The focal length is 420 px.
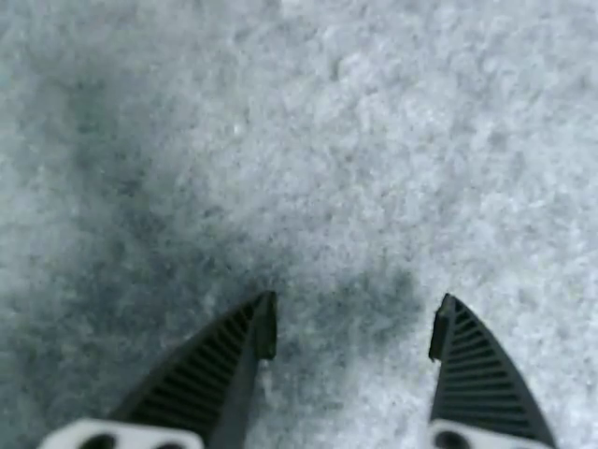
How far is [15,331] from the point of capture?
0.151 metres

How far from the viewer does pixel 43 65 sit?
165 millimetres

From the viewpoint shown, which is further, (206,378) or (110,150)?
(110,150)

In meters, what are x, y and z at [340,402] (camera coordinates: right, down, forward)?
(0.010, 0.061, 0.145)

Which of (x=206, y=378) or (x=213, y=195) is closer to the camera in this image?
(x=206, y=378)

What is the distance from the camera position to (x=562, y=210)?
15.2cm

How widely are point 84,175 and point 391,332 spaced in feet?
0.415

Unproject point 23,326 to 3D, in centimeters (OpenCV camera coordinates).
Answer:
(-10.3, 3.7, 15.1)

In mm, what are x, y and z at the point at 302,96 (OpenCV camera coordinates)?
(-3, -49, 160)

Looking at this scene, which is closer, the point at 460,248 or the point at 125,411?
the point at 125,411

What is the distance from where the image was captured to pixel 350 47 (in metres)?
0.162

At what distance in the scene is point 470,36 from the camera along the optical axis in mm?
162

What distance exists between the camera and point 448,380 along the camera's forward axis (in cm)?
9.1

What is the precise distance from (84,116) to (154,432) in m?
0.132

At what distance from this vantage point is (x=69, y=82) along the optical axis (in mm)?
163

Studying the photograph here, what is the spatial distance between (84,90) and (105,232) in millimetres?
56

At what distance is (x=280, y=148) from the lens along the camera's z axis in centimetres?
15.8

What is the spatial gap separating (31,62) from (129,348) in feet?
0.386

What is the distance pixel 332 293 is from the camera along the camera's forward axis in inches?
5.90

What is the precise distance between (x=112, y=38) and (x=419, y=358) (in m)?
0.166

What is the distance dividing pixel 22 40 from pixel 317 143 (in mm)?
125
